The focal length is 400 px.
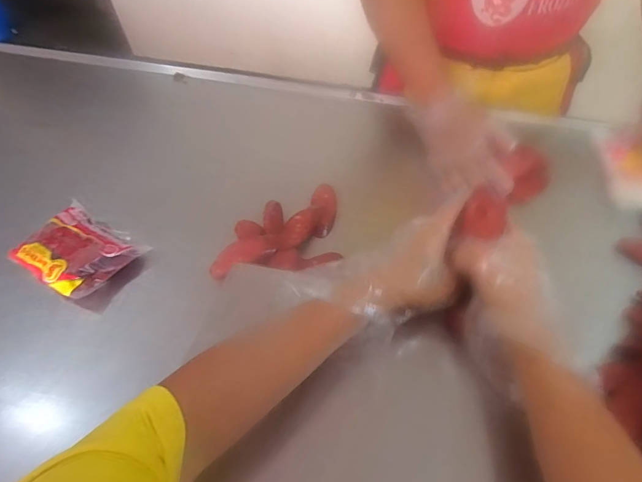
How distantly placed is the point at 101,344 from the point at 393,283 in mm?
391

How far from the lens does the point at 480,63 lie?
2.499 ft

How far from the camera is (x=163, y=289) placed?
56.1 centimetres

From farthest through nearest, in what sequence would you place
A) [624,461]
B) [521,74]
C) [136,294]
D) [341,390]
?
[521,74], [136,294], [341,390], [624,461]

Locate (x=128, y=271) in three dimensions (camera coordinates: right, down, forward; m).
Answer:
(-0.265, 0.044, 0.575)

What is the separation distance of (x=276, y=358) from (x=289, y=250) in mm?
290

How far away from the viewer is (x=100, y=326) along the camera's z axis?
0.528 metres

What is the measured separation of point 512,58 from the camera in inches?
29.50

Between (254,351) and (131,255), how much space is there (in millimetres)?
371

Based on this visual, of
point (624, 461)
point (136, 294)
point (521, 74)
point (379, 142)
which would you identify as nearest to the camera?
point (624, 461)

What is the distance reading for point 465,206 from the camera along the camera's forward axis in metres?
0.403

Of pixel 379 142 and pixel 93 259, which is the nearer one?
pixel 93 259

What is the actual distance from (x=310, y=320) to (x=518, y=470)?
0.228 metres

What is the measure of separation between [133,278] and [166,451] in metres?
0.395

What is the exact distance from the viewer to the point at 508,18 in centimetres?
68.1

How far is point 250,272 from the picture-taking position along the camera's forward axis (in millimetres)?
417

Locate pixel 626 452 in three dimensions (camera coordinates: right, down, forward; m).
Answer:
(0.181, 0.126, 0.222)

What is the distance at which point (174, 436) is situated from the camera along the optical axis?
0.236 metres

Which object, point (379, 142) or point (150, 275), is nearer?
point (150, 275)

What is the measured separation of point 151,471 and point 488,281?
273 millimetres

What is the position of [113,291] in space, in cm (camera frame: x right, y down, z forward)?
(-28.3, 7.1, 56.9)

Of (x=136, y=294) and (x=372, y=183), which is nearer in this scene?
(x=136, y=294)

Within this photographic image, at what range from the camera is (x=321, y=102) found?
1052 millimetres
